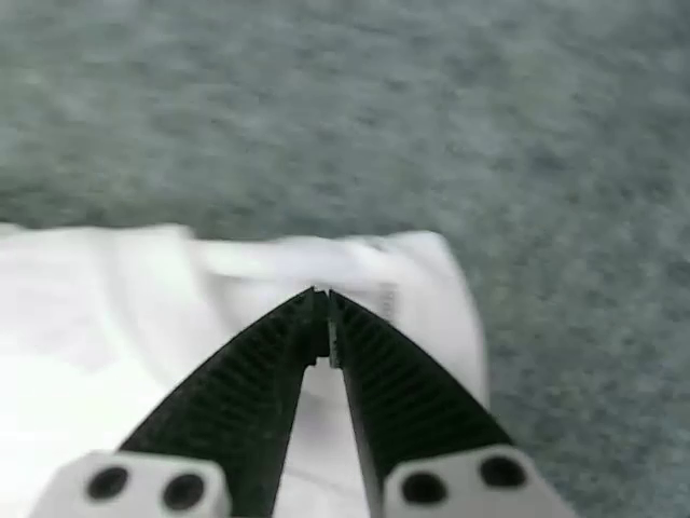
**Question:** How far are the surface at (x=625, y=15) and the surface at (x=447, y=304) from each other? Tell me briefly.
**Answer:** Just about 3.5 inches.

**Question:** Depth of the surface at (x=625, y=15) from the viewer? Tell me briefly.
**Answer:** Around 5.0 inches.

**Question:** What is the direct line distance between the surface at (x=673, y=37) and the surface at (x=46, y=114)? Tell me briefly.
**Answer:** Roughly 6.4 inches.

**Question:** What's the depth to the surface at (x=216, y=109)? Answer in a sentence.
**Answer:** It's roughly 4.9 inches from the lens.

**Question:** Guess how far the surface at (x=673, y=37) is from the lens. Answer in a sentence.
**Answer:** Its depth is about 5.1 inches.

